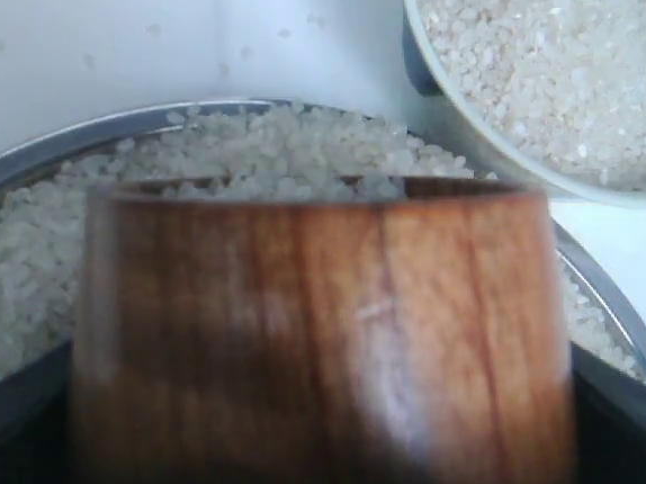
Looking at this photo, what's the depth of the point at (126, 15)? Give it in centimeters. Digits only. 18.4
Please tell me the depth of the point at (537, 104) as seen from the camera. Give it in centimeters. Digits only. 16.8
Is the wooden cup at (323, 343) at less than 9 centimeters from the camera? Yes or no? yes
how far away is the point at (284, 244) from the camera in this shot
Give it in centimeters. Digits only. 6.4
